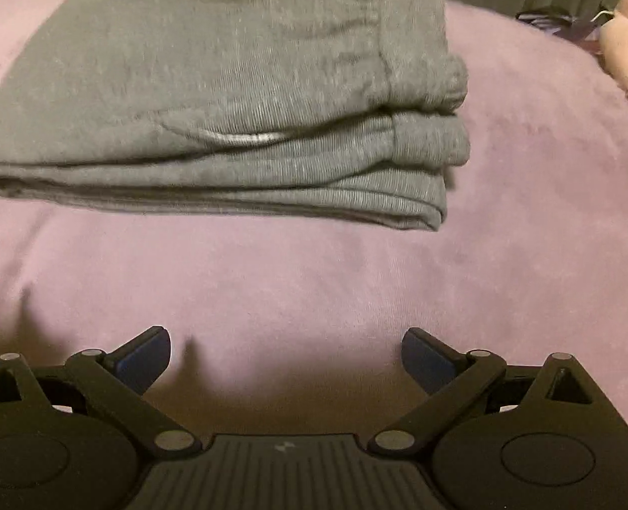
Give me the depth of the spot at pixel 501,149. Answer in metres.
0.286 m, roughly.
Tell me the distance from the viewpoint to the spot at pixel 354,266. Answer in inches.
8.6 in, roughly.
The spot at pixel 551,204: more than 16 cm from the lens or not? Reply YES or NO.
YES
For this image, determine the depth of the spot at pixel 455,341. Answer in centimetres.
About 20.5 cm.
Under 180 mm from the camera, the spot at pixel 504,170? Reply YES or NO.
NO
